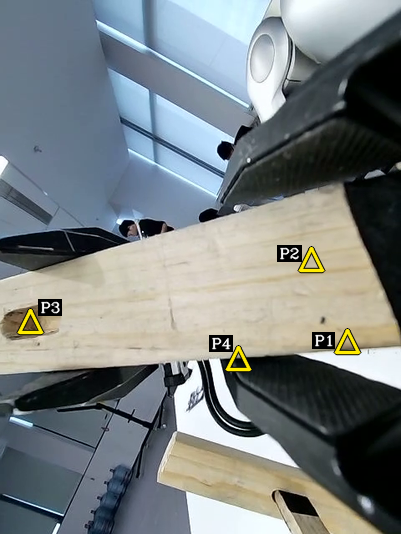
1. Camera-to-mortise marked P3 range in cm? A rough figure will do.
11
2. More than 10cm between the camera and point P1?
No.
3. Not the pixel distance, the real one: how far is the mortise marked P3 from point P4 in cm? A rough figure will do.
10
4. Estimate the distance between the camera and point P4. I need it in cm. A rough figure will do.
8
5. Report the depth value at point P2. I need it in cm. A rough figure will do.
7
